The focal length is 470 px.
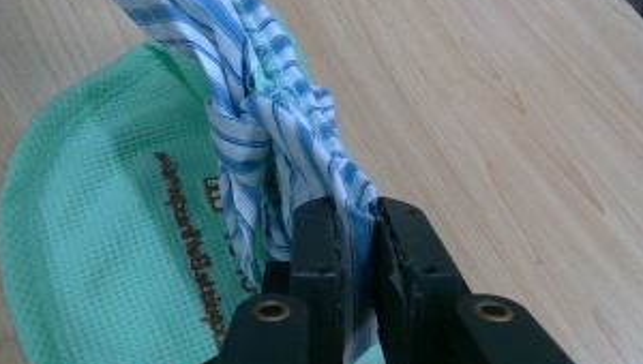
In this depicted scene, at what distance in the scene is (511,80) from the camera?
28.9 cm

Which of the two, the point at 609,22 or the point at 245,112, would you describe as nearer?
the point at 245,112

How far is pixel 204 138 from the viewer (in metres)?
0.204

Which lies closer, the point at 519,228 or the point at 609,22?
the point at 519,228

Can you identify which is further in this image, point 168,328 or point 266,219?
point 168,328

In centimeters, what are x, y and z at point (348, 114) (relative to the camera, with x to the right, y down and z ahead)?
(1.3, -3.4, 23.6)

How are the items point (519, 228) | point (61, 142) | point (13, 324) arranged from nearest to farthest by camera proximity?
point (13, 324) → point (61, 142) → point (519, 228)

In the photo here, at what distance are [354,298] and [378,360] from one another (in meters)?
0.096

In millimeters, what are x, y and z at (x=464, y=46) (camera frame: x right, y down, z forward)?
(87, -83, 291)

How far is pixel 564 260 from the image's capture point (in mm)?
234

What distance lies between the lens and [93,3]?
0.221 metres

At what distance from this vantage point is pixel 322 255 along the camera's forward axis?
0.077m

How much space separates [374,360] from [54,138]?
6.00 inches

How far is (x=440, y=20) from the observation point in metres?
0.295

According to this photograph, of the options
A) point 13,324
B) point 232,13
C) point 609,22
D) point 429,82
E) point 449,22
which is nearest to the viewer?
point 232,13

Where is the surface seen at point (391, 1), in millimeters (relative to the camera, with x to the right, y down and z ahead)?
(42, -110, 289)

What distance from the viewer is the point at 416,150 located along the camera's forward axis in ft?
0.784

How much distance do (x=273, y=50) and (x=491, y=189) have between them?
167 millimetres

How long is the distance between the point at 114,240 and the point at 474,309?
5.57 inches

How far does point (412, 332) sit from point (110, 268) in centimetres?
13.0

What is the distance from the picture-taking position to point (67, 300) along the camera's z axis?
0.513 ft

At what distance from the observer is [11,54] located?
196 millimetres

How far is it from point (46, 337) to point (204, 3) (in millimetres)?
118
